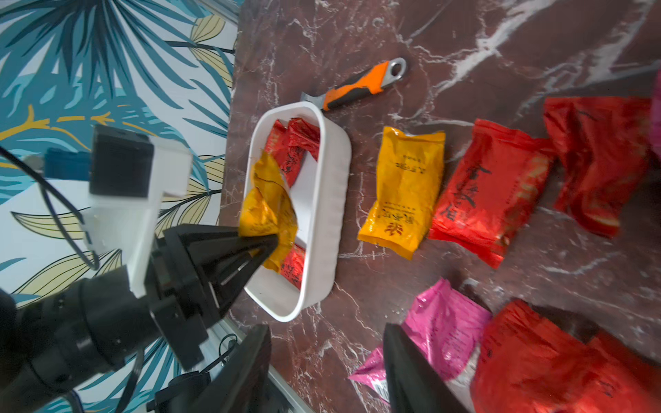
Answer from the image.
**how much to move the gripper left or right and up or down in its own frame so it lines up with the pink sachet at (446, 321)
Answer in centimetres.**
right by 9.4 cm, then down by 7.1 cm

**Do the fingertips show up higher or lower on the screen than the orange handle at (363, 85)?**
lower

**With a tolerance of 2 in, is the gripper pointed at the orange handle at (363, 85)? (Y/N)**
N

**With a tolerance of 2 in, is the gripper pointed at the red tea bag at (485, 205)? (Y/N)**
N

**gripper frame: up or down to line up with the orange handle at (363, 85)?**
up

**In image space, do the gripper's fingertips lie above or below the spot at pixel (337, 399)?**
above

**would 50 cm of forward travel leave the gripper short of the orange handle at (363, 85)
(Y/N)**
N

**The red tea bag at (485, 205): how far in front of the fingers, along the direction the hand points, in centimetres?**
8.8 cm

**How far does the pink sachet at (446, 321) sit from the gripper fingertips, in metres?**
0.133 m

